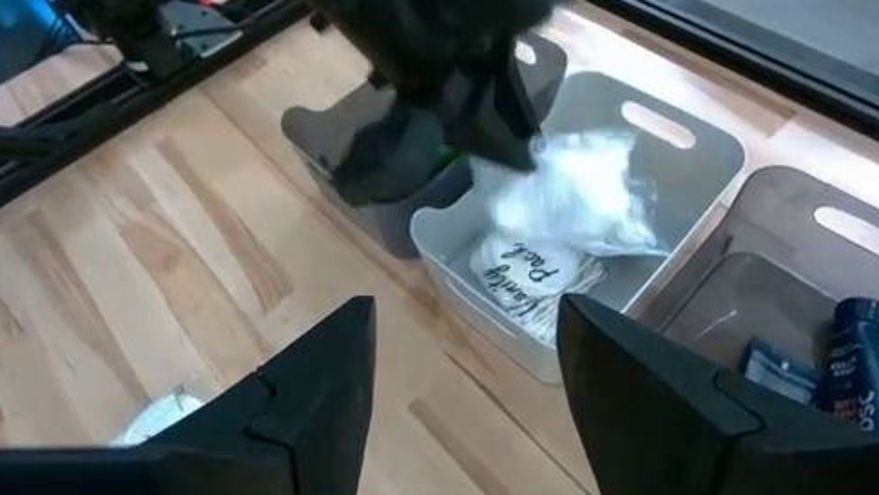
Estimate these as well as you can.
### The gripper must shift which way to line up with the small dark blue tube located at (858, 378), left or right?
right

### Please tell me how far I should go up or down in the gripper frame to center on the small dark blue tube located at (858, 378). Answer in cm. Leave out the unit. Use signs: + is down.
14.0

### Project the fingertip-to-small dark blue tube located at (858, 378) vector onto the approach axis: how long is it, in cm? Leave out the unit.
18.7

